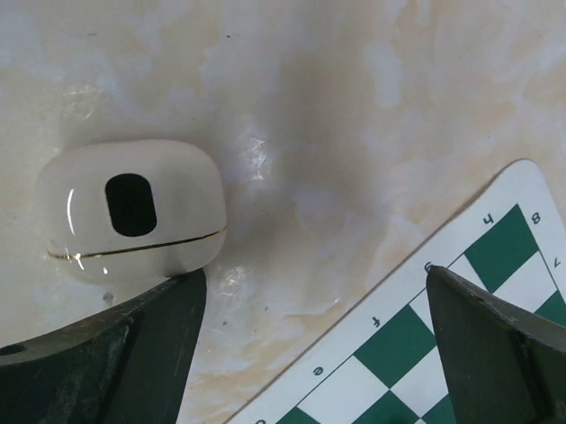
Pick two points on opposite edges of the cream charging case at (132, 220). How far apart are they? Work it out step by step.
Real span ≈ 4.4 cm
Edges: (125, 142), (138, 279)
Apparent span = √((138 - 125)² + (279 - 142)²) = 138 px
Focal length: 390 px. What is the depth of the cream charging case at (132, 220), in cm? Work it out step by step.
Depth = focal length × real span / apparent span = 390 × 4.4 / 138 = 12.4 cm
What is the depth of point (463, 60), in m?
0.161
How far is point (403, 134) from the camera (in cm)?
16.2
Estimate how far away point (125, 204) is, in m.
0.114
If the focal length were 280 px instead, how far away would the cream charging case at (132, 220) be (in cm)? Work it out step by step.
Depth = focal length × real span / apparent span = 280 × 4.4 / 138 = 8.9 cm
